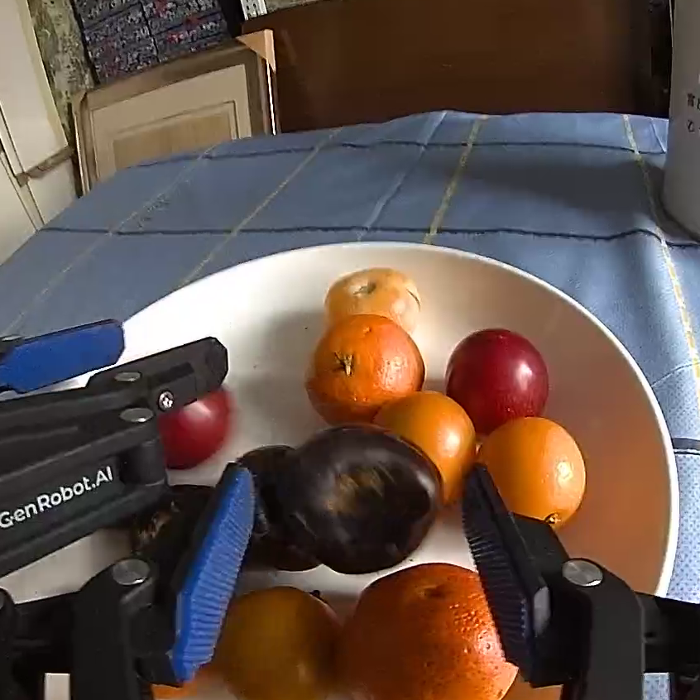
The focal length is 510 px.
How about the dark fruit at 357,493, does it exceed 70 mm across? Return a boolean. False
quick check: the small red fruit at 192,433 or the dark fruit at 357,493 closer to cam? The dark fruit
